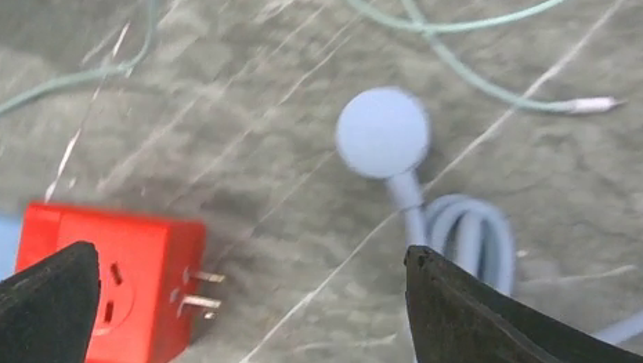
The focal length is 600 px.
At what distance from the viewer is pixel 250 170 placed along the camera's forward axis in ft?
0.913

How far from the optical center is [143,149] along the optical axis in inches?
11.08

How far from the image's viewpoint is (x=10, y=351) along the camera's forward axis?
0.095 meters

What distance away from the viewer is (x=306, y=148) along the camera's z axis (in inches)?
10.94

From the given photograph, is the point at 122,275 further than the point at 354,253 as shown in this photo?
No

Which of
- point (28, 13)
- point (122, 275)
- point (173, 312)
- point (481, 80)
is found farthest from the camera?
point (28, 13)

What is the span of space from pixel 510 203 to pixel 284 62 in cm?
12.1

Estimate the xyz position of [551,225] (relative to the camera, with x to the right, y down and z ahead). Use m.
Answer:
(0.099, 0.019, 0.270)

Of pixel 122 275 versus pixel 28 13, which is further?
pixel 28 13

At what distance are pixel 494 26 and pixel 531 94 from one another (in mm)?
35

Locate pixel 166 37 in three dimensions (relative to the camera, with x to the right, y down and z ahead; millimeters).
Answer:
(-75, -70, 285)

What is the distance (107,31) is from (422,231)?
0.583 ft

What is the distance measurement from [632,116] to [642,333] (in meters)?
0.093

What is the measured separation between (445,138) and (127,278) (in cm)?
15.0

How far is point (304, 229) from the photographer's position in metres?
0.275

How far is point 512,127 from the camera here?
0.274m

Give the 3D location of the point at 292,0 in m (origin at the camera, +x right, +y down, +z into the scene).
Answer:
(-0.014, -0.085, 0.283)

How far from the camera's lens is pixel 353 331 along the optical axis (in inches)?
10.67

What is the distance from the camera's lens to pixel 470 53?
0.910 feet

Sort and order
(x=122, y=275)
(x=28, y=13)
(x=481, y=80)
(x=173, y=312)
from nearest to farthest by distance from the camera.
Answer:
(x=122, y=275), (x=173, y=312), (x=481, y=80), (x=28, y=13)

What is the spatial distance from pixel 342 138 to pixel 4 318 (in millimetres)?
165

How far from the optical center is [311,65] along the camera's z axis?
280 mm

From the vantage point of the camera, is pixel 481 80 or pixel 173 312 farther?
pixel 481 80
